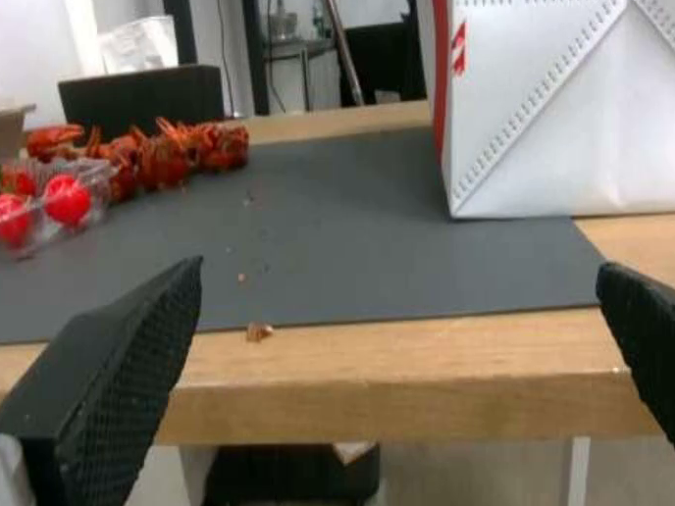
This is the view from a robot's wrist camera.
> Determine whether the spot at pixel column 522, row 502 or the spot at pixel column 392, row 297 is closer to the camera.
spot at pixel column 392, row 297
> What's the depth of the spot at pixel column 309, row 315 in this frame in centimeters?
20.5
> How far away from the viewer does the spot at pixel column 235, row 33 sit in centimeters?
133.5
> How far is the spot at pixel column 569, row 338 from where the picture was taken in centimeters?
16.5
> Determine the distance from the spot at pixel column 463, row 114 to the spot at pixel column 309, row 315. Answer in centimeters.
13.4
